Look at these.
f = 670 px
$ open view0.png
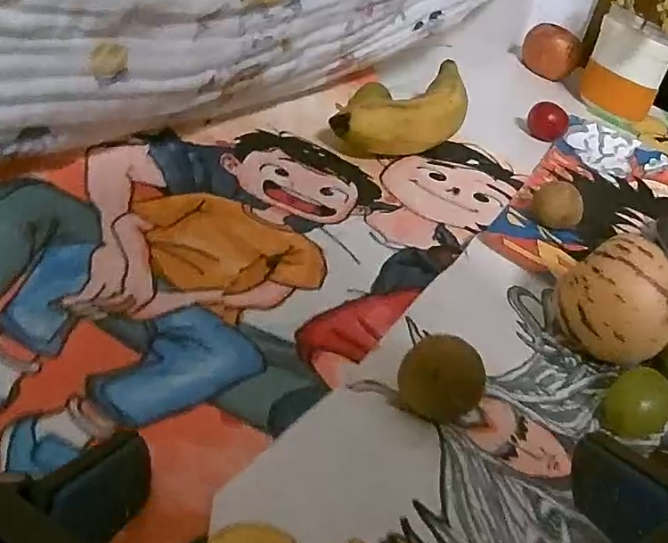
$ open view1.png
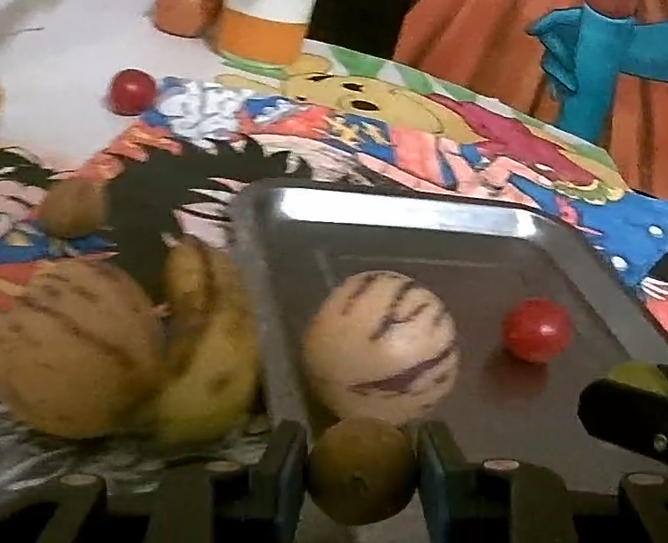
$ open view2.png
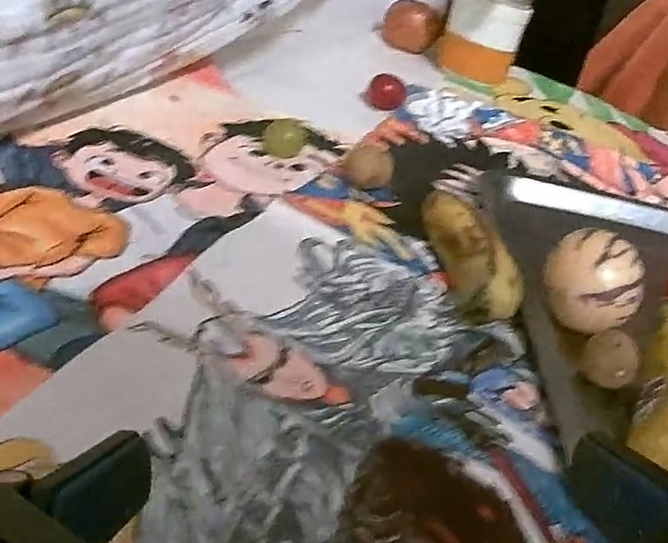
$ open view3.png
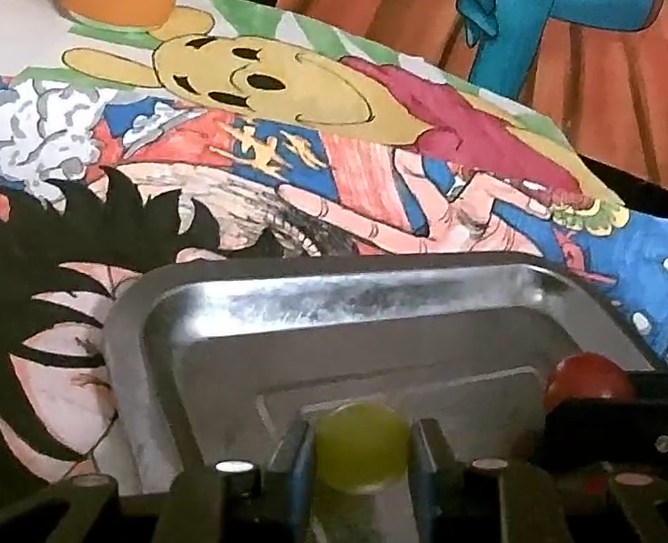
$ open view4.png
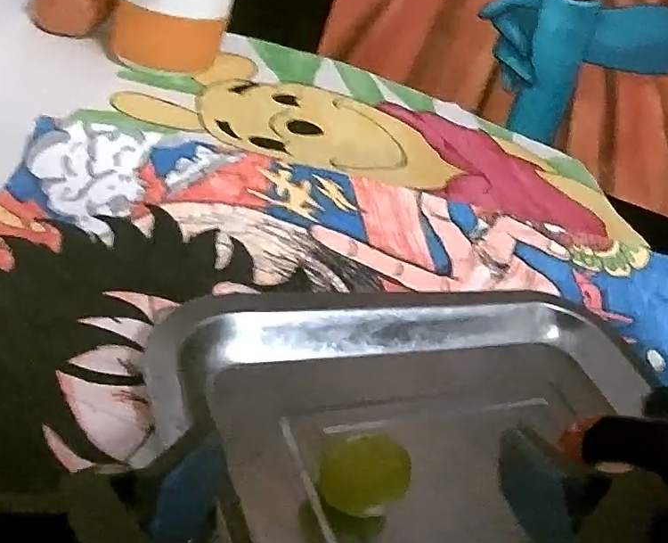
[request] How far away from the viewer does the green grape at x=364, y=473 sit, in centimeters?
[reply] 18.2 cm
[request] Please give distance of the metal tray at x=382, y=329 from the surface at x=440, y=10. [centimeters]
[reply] 55.6 cm
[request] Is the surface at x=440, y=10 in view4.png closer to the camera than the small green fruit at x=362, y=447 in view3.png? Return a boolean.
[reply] False
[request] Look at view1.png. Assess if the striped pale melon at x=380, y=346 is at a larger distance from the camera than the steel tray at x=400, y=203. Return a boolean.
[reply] False
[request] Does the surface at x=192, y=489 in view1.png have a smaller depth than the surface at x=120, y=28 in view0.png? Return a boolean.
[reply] True
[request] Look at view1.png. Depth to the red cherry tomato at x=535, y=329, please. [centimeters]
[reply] 27.1 cm
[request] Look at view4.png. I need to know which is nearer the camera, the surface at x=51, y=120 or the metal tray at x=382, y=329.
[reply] The metal tray at x=382, y=329
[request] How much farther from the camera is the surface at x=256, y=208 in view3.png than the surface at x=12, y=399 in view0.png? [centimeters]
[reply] 9.9 cm
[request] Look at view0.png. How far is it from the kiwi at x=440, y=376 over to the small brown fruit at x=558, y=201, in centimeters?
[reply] 18.5 cm
